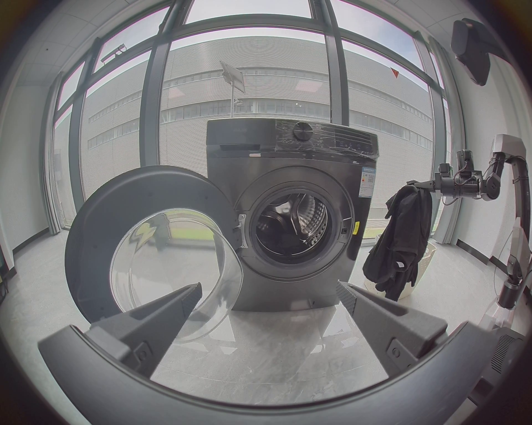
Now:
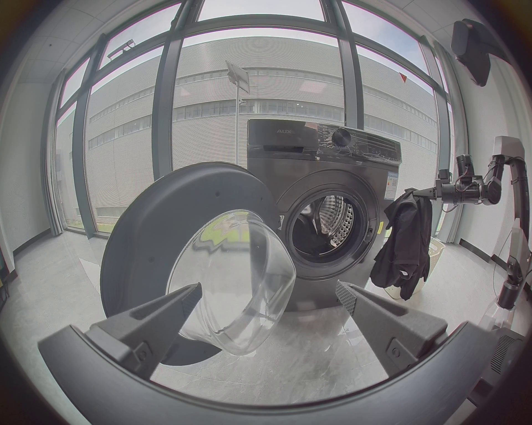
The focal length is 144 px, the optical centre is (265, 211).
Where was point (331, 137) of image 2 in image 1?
[290, 132]
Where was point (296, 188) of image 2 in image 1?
[255, 186]
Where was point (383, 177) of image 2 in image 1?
[357, 173]
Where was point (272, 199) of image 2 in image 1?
[224, 198]
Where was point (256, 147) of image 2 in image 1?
[214, 147]
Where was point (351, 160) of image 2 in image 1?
[317, 156]
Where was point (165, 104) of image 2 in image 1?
[152, 107]
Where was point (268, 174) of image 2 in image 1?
[227, 173]
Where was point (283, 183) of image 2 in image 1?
[242, 182]
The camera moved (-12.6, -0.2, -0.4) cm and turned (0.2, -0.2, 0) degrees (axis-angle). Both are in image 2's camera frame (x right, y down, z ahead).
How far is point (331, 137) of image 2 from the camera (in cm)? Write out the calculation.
Same point in image 1: (290, 132)
Lens distortion: too large to triangulate
Estimated depth ≈ 39.6 cm
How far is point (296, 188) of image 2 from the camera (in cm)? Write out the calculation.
Same point in image 1: (255, 186)
Lens distortion: small
With the camera's turn undone = (255, 186) rotated by (-0.2, 0.2, 0) degrees = (256, 187)
Parallax in x = 256 − 296 = -40 px
Pixels from centre = 256 − 265 = -9 px
Depth = (focal length × move right − pixels from centre × move ahead) / parallax = (144 × (-12.6) − (-9) × (-0.4)) / (-40) = (-1814.4 − 3.6) / (-40) = -1818 / (-40) = 45.5 cm
